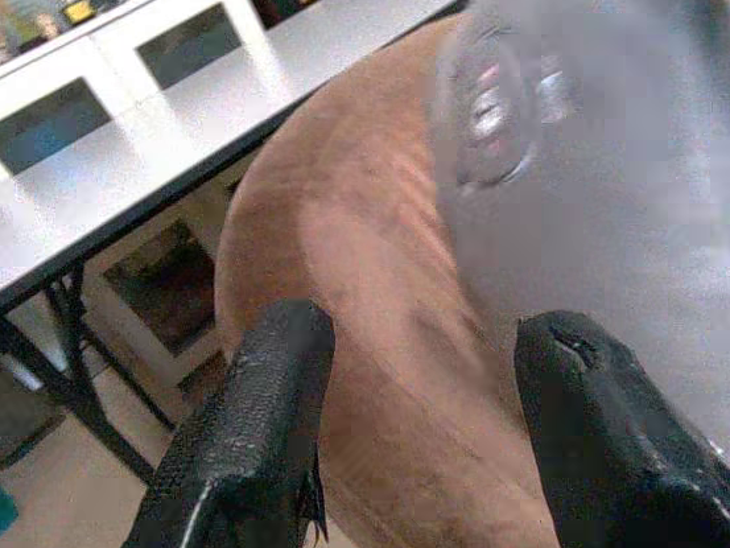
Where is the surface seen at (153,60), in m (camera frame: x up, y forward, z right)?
(0.456, 1.166, -0.449)

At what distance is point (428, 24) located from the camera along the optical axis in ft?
2.503

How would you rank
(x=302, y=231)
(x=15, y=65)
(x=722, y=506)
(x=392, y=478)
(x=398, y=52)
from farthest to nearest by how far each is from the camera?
(x=15, y=65), (x=398, y=52), (x=302, y=231), (x=392, y=478), (x=722, y=506)

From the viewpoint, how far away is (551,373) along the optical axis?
0.082 metres

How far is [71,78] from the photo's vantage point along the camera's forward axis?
1.084 metres

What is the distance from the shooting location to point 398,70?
0.631 metres

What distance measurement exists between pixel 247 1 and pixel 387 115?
2.832 feet

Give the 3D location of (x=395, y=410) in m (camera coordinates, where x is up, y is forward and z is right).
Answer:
(-0.090, 0.352, 0.021)

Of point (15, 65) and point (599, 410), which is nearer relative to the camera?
point (599, 410)

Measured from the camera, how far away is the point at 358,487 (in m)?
0.332

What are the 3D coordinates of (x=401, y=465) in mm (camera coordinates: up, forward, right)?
(-120, 333, 24)

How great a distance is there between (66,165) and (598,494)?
104.7 centimetres

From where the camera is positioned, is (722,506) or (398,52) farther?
(398,52)

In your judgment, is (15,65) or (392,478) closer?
(392,478)

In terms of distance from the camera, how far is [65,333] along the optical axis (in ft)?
2.482

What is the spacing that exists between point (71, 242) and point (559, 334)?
0.625 meters

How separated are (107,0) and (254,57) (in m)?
0.490

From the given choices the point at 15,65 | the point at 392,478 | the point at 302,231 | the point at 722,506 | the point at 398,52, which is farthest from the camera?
the point at 15,65

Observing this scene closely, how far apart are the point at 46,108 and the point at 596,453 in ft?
4.102

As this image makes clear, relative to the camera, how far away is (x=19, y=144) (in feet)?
3.489

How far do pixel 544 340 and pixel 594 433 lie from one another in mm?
21

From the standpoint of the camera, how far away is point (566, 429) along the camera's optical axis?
0.076 meters

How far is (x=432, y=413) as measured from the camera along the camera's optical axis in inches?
13.92
